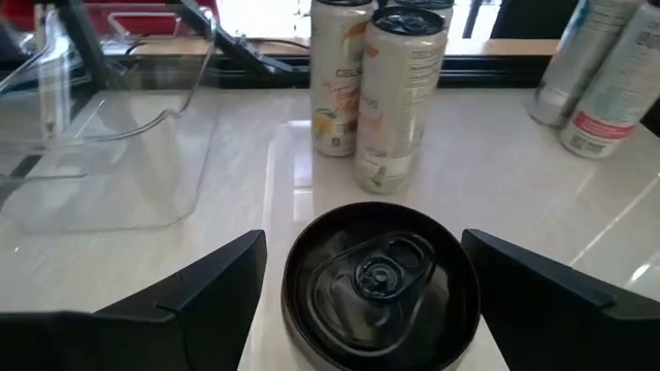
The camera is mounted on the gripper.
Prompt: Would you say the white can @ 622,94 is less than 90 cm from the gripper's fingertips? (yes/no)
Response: yes

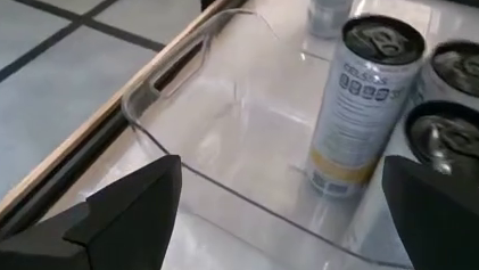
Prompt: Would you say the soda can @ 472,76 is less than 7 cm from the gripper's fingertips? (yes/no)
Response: no

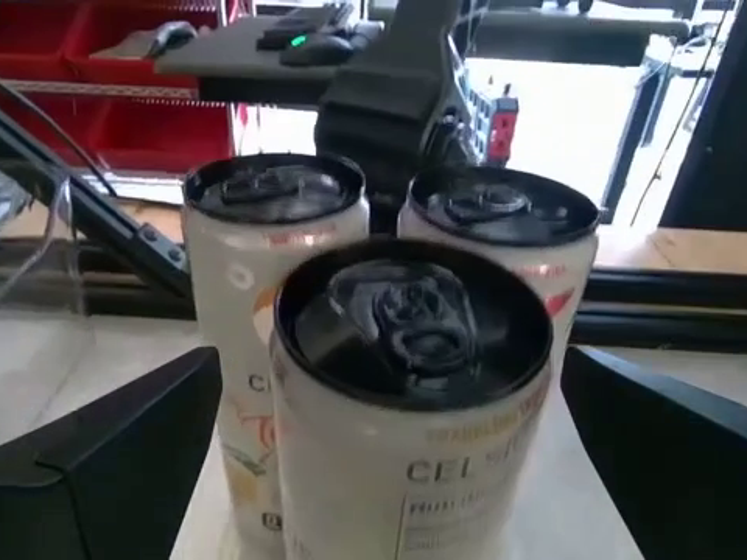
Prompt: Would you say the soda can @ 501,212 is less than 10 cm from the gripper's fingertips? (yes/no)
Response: yes

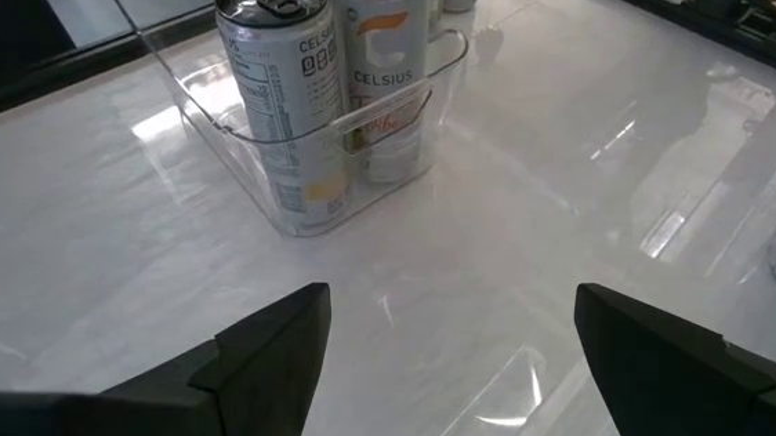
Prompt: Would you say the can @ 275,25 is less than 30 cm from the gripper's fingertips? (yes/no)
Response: yes

